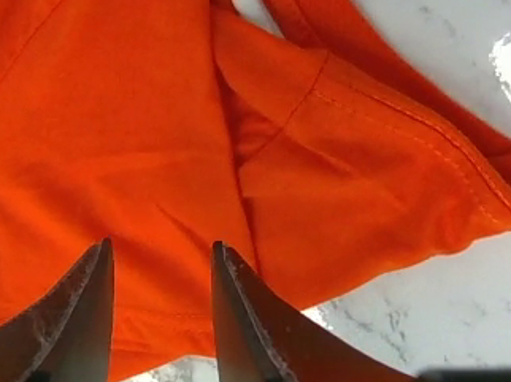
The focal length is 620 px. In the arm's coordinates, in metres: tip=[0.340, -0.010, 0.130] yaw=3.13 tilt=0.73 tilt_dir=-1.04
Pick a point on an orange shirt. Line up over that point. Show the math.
Orange shirt: pixel (73, 92)
Spot straight below the gripper: (276, 162)
Offset right in the picture ≈ -0.090 m
Offset up in the picture ≈ 0.023 m
Picture right, in the arm's axes = (cos(yaw), sin(yaw)) = (cos(3.13), sin(3.13)) = (-1.000, 0.012)
Picture up, in the arm's axes = (-sin(yaw), cos(yaw)) = (-0.012, -1.000)
Move = offset right · picture right + offset up · picture up = -0.090 · (-1.000, 0.012) + 0.023 · (-0.012, -1.000) = (0.090, -0.024) m
Target = tip + move = (0.340, -0.010) + (0.090, -0.024) = (0.430, -0.034) m
Distance to move = √(0.090² + (-0.024)²) = 0.093 m
Lined up to begin with (within 0.02 m)? 0.093 ≥ 0.02, so no
